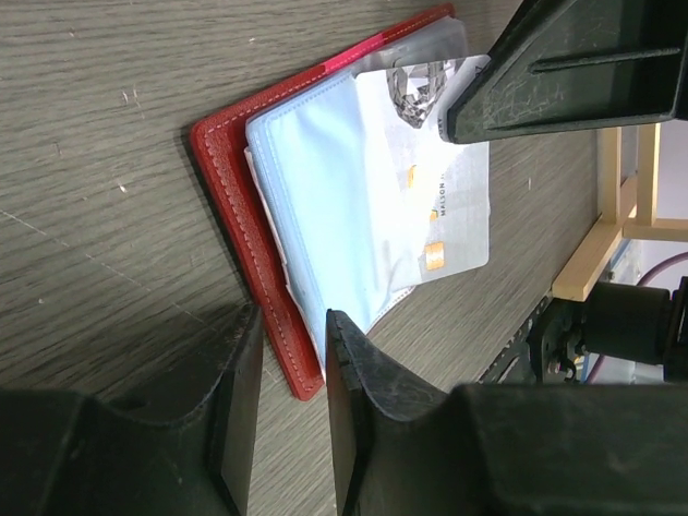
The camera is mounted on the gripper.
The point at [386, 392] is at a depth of 81 mm.
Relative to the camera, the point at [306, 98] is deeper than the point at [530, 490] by 118 mm.
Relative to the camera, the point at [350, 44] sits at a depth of 175 mm.
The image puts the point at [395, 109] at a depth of 177 mm.
